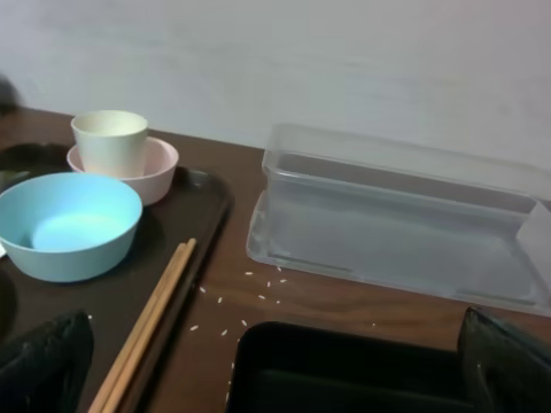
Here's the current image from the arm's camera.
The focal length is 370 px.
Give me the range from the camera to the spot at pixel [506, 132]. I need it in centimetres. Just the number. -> 56.6
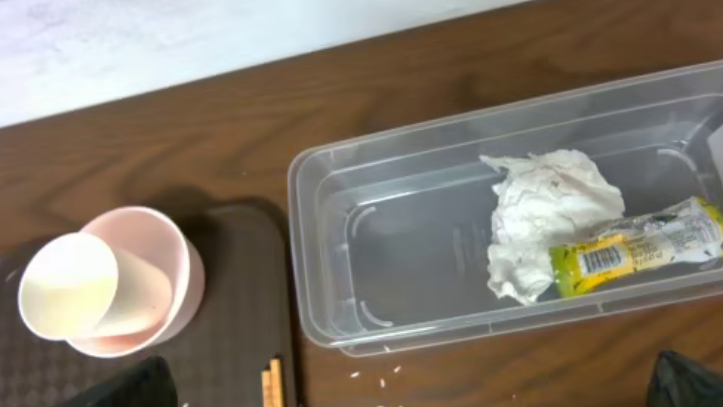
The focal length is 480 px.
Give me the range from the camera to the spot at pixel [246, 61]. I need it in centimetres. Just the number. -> 49.0
